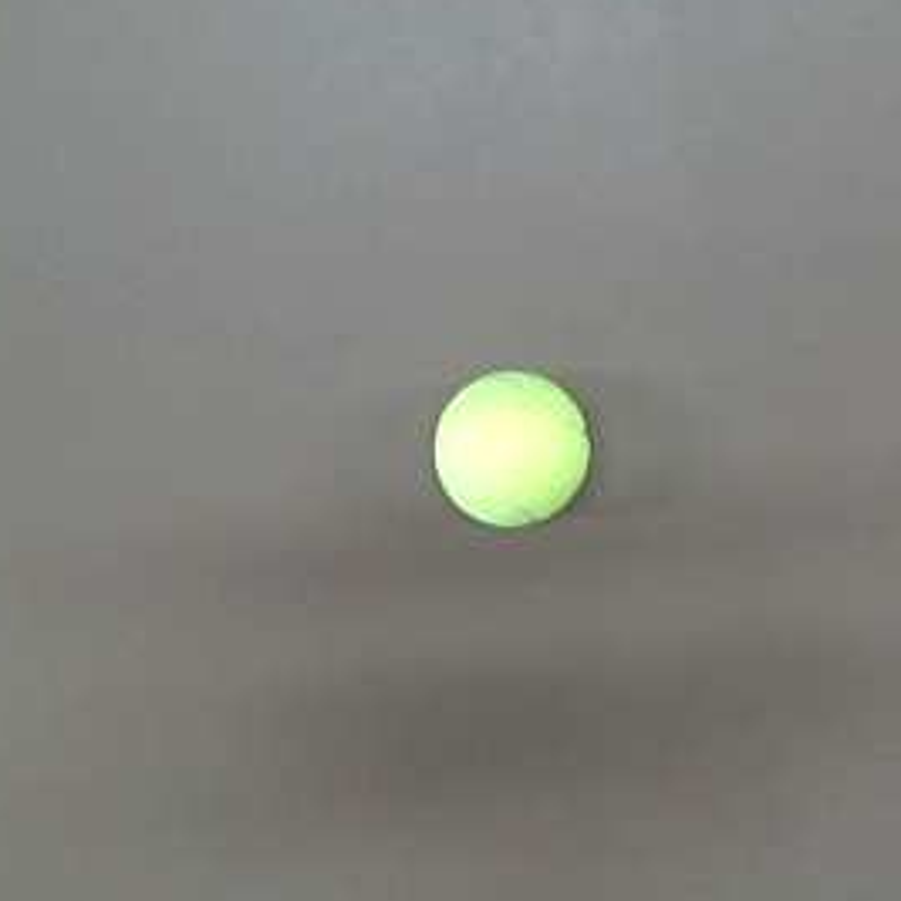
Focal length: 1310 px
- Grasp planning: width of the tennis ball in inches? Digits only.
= 2.6
